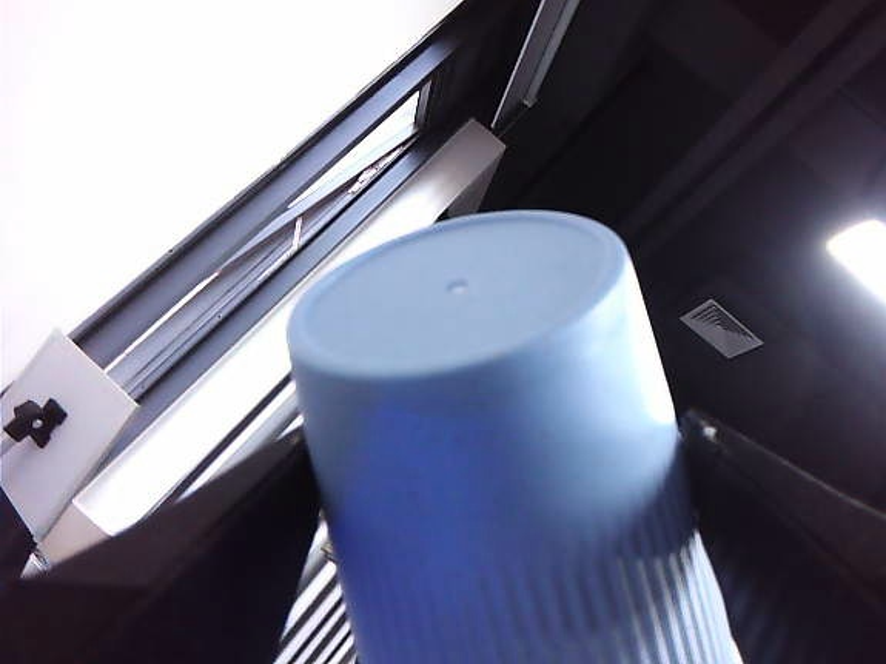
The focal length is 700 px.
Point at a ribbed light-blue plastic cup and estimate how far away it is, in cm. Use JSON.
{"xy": [490, 432], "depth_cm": 9.3}
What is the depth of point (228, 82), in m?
1.256
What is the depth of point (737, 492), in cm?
10.6
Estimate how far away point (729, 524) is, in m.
0.109
